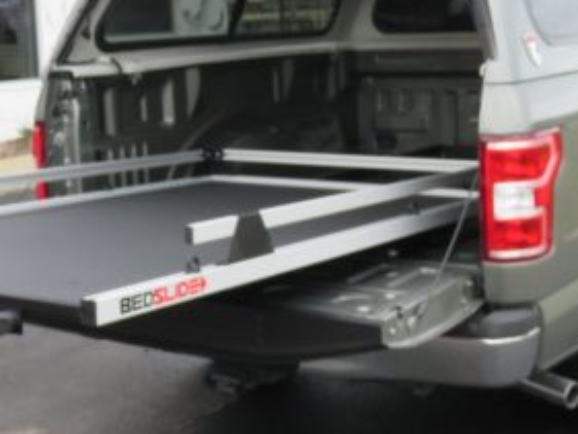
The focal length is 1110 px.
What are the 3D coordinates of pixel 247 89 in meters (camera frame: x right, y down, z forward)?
(-0.20, -0.62, 5.37)

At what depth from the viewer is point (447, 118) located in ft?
17.3

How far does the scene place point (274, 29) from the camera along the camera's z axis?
558 centimetres

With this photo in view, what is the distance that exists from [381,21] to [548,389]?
2.61 m

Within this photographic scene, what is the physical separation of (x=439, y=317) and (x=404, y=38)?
8.56 feet

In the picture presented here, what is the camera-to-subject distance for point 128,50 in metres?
4.95

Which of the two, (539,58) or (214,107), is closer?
(539,58)

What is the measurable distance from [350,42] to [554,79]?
2267mm

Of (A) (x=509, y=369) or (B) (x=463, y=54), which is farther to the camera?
(B) (x=463, y=54)

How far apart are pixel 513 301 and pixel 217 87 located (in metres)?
2.34

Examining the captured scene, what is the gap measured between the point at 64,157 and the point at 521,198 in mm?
2168

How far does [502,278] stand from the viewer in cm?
327

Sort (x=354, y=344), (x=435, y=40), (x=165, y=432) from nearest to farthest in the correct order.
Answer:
(x=354, y=344), (x=165, y=432), (x=435, y=40)

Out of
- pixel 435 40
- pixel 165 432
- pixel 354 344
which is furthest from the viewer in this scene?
pixel 435 40

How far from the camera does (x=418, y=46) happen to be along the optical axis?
5391 millimetres

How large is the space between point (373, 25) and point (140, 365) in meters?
2.03

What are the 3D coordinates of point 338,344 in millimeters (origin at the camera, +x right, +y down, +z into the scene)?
(138, 348, 3073)

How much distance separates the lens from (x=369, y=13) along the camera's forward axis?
18.4 feet

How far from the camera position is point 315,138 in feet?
18.2

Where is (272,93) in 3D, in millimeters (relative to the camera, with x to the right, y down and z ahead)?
(-80, -613, 5470)

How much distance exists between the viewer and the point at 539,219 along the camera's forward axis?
3282 millimetres

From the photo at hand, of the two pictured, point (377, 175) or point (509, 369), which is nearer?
point (509, 369)

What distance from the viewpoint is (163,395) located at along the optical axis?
4919 millimetres
